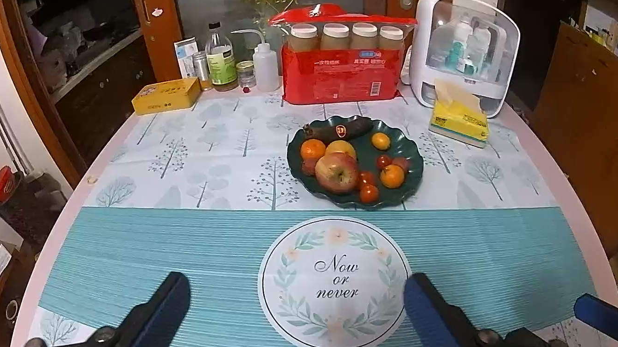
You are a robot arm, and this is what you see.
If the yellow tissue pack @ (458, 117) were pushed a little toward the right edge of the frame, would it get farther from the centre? yes
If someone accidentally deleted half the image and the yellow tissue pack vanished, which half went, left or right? right
